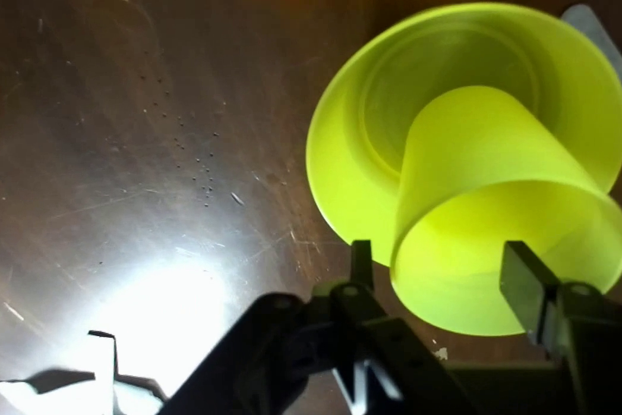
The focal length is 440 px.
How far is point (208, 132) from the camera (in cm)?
21.8
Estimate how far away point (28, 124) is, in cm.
21.8
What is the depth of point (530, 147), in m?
0.147
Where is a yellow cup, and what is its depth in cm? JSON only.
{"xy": [550, 213], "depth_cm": 18.4}
